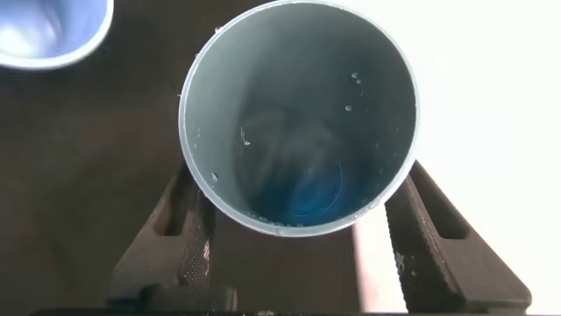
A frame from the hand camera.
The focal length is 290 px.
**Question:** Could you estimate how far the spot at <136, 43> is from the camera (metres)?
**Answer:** about 0.245 metres

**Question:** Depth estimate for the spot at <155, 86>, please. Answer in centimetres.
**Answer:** about 26.1 centimetres

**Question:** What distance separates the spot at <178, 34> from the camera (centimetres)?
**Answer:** about 26.8 centimetres

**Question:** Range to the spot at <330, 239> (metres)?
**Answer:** about 0.495 metres

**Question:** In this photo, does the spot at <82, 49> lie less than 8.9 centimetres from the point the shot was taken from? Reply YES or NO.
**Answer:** NO

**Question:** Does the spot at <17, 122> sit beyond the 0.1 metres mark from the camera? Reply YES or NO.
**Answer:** YES

